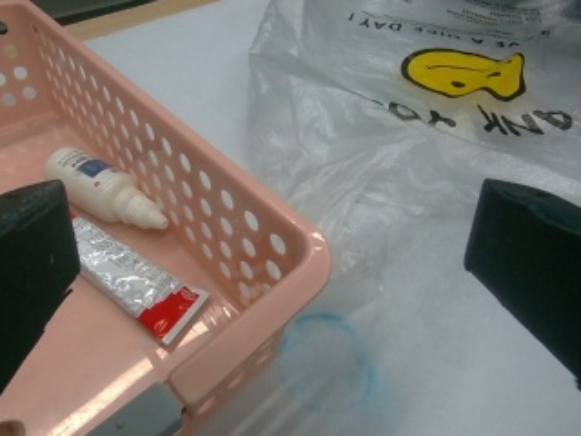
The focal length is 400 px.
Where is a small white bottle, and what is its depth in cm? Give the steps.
Location: (104, 193)
Endpoints: (96, 214), (119, 169)
Span in pixels = √((119 - 96)² + (214 - 169)²) = 51 px
Real span ≈ 2.9 cm
Depth = focal length · real span / span in pixels = 400 · 2.9 / 51 = 22.7 cm
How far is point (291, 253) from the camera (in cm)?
14.2
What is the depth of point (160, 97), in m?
0.34
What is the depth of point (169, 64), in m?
0.38
